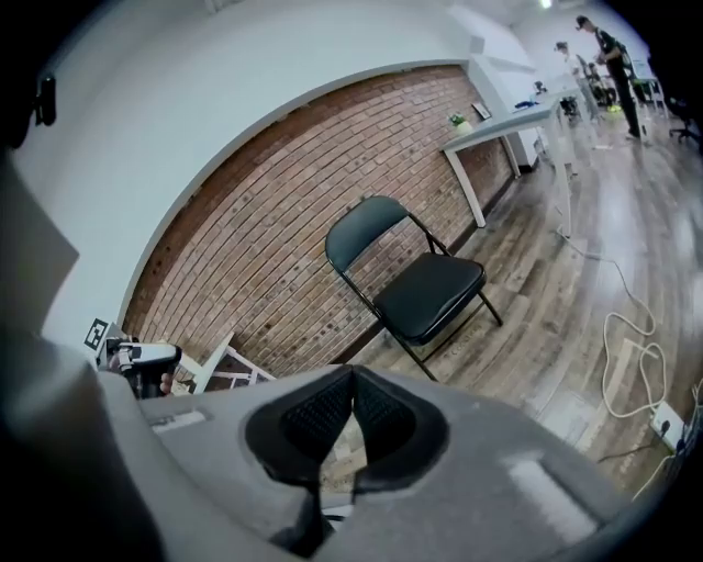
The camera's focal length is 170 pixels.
<question>What's the range from the camera to the spot at pixel (x=456, y=218)?
(A) 109.2 inches (B) 71.0 inches (C) 30.0 inches (D) 46.1 inches</question>
<answer>(D)</answer>
<question>Tell me how far it is between the spot at pixel (x=502, y=291) and the spot at pixel (x=226, y=150).
(A) 95.7 inches (B) 64.0 inches</question>
<answer>(B)</answer>
<question>Give me the direct distance from the spot at pixel (x=394, y=368) to the spot at pixel (x=331, y=159).
(A) 73.7 inches (B) 49.6 inches</question>
<answer>(B)</answer>
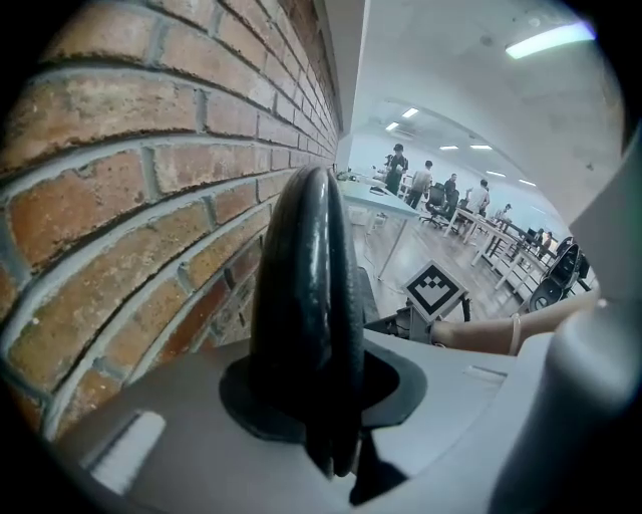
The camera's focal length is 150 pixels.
<question>What's the range from the camera to the spot at pixel (x=393, y=278)?
(A) 29.4 inches (B) 62.8 inches</question>
<answer>(B)</answer>
<question>Tell me how far it is between the spot at pixel (x=251, y=252) and the spot at pixel (x=357, y=191).
(A) 52.1 inches (B) 26.1 inches</question>
<answer>(A)</answer>
<question>Give me the direct distance from the spot at pixel (x=327, y=141) to the spot at pixel (x=413, y=255).
(A) 112.4 inches (B) 78.7 inches</question>
<answer>(B)</answer>
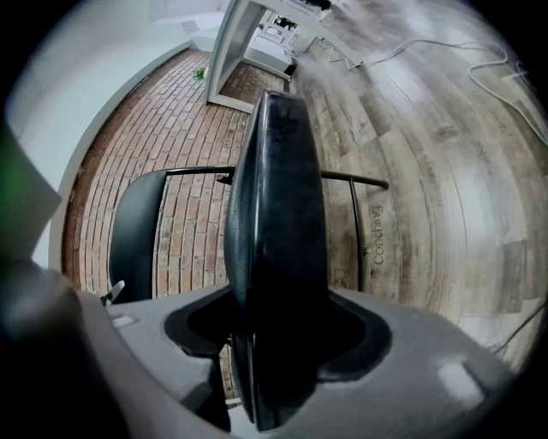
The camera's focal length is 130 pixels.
<question>What's the range from the camera to the spot at pixel (x=223, y=120)?
(A) 29.4 inches (B) 57.6 inches</question>
<answer>(A)</answer>
<question>Tell me how far it is between the spot at pixel (x=206, y=193) and the spot at pixel (x=303, y=227).
(A) 27.5 inches (B) 51.3 inches</question>
<answer>(A)</answer>
<question>Give me the direct distance from the spot at pixel (x=223, y=120) to the spot at pixel (x=324, y=147).
(A) 28.3 inches (B) 15.2 inches</question>
<answer>(A)</answer>
